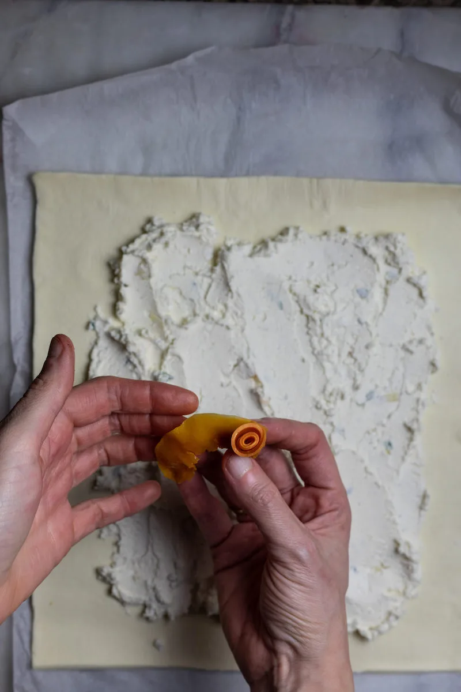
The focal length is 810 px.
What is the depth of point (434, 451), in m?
0.56
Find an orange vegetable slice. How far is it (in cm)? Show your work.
Pixel: (207, 439)
Edges: (155, 456), (263, 425)
Size in pixels = √((263 − 155)² + (456 − 425)²) = 112 px
Physical size ≈ 6.1 cm
Distance from the camera = focal length × physical size ÷ size in pixels = 810 × 6.1 ÷ 112 = 44.1 cm
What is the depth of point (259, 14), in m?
0.58
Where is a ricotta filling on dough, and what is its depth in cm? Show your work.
Pixel: (280, 367)
Edges: (249, 245), (352, 630)
Size in pixels = √((352 − 249)² + (630 − 245)²) = 399 px
Physical size ≈ 26.8 cm
Distance from the camera = focal length × physical size ÷ size in pixels = 810 × 26.8 ÷ 399 = 54.4 cm
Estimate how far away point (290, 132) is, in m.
0.57
